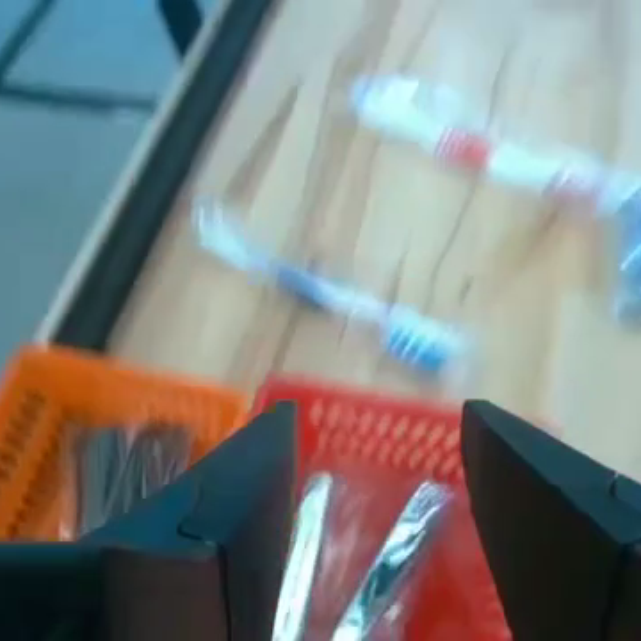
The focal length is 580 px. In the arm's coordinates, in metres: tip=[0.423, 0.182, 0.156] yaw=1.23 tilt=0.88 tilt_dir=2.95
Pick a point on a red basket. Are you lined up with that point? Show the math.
Red basket: pixel (378, 438)
Going straight down, the gripper lands at: (427, 549)
Error right in the image ≈ -0.017 m
Error up in the image ≈ 0.042 m
Image right, in the arm's axes = (cos(yaw), sin(yaw)) = (cos(1.23), sin(1.23)) = (0.334, 0.942)
Image up, in the arm's axes = (-sin(yaw), cos(yaw)) = (-0.942, 0.334)
Move = error right × image right + error up × image up = -0.017 × (0.334, 0.942) + 0.042 × (-0.942, 0.334) = (-0.045, -0.002) m
New position = tip + move = (0.423, 0.182) + (-0.045, -0.002) = (0.378, 0.180) m
Length of the move = √((-0.045)² + (-0.002)²) = 0.045 m
Lined up (within 0.02 m)? 0.045 ≥ 0.02, so no
